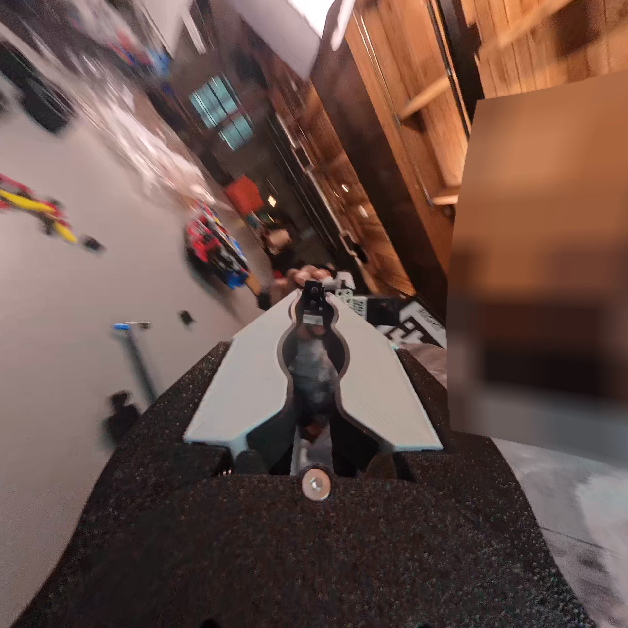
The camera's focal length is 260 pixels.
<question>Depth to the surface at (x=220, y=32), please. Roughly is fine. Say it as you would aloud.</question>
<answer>Three hundred fifty-five centimetres</answer>
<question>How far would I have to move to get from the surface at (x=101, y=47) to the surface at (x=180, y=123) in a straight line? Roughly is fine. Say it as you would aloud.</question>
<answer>Four hundred nine centimetres</answer>
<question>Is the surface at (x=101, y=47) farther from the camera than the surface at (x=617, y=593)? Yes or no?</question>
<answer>Yes</answer>
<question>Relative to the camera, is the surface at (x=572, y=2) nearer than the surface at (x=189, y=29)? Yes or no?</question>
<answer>No</answer>
